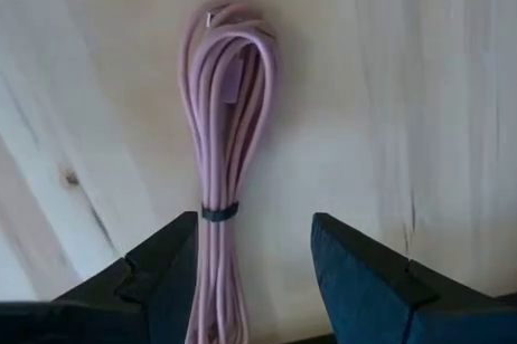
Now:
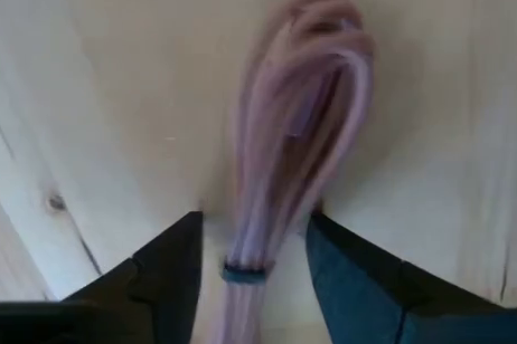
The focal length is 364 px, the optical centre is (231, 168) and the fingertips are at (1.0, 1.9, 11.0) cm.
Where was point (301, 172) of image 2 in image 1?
[242, 129]
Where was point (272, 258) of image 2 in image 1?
[234, 199]
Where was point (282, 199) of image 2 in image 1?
[232, 153]
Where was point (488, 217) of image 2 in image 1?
[392, 166]
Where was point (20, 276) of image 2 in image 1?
[42, 242]
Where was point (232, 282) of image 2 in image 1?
[207, 220]
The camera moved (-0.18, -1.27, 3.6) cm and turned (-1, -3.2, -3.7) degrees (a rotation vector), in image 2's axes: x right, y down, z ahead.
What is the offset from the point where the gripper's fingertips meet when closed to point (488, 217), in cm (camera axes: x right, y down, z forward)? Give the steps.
Match in image 1: (392, 166)
Lens distortion: small
Corrected for the turn = (392, 166) rotated by (1, 3.2, 3.7) degrees = (417, 171)
Disparity in x = 417 - 488 = -71 px
Pixels from centre = 417 - 231 = 186 px
Depth = (focal length * move right - pixels from centre * move ahead) / disparity = (364 * (-0.18) - 186 * 3.6) / (-71) = (-65.52 - 669.6) / (-71) = -735.12 / (-71) = 10.4 cm
Right of the camera = (x - centre x) * depth / focal length = (488 - 231) * 10.4 / 364 = 7.3 cm
Down from the camera = (y - centre y) * depth / focal length = (217 - 168) * 10.4 / 364 = 1.4 cm
From the fingertips = (right, down, depth) - fingertips = (7.3, 1.4, 10.4) - (1.0, 1.9, 11.0) = (6.3, -0.5, -0.6) cm
Would the fingertips close on that exact spot? no
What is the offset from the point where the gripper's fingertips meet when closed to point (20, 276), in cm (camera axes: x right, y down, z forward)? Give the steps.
Match in image 1: (42, 242)
Lens distortion: small
Corrected for the turn = (42, 242) rotated by (1, 3.2, 3.7) degrees = (64, 222)
Disparity in y = 222 - 276 = -54 px
Pixels from centre = 222 - 168 = 54 px
Depth = (focal length * move down - pixels from centre * move ahead) / disparity = (364 * (-1.27) - 54 * 3.6) / (-54) = (-462.28 - 194.4) / (-54) = -656.68 / (-54) = 12.2 cm
Right of the camera = (x - centre x) * depth / focal length = (20 - 231) * 12.2 / 364 = -7.1 cm
Down from the camera = (y - centre y) * depth / focal length = (276 - 168) * 12.2 / 364 = 3.6 cm
From the fingertips = (right, down, depth) - fingertips = (-7.1, 3.6, 12.2) - (1.0, 1.9, 11.0) = (-8.1, 1.7, 1.2) cm
Would the fingertips close on that exact spot? no
